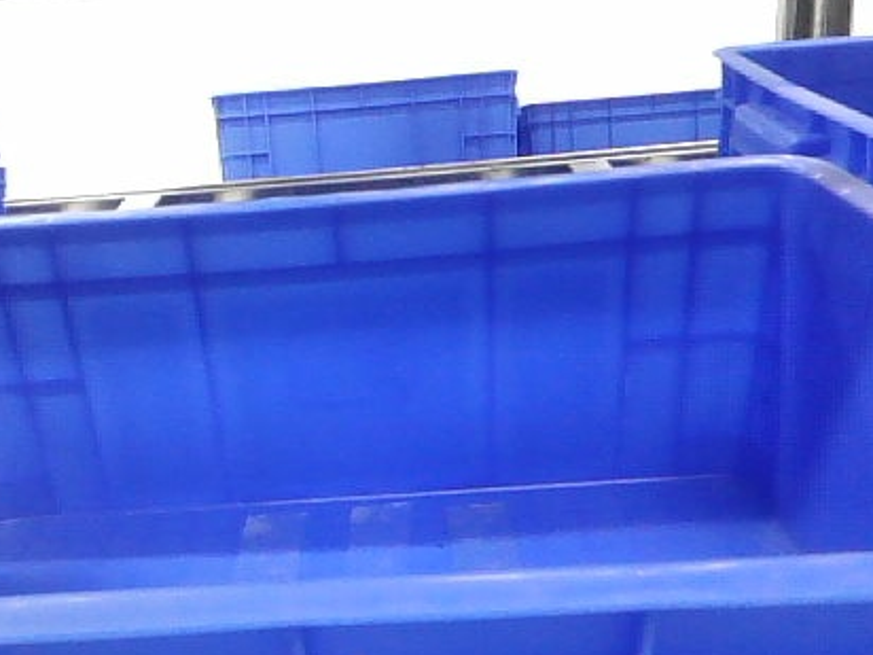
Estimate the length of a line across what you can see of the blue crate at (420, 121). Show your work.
Real size ≈ 39.6 cm
Opposite edges: (219, 139), (515, 113)
Size in pixels = √((515 - 219)² + (139 - 113)²) = 297 px
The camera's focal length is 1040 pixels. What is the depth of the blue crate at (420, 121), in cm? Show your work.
Distance = focal length × real size / size in pixels = 1040 × 39.6 / 297 = 138.7 cm
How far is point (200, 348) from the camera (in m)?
0.499
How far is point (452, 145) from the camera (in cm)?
140.2
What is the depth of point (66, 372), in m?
0.507
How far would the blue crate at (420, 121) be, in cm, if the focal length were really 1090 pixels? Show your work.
Distance = focal length × real size / size in pixels = 1090 × 39.6 / 297 = 145.3 cm
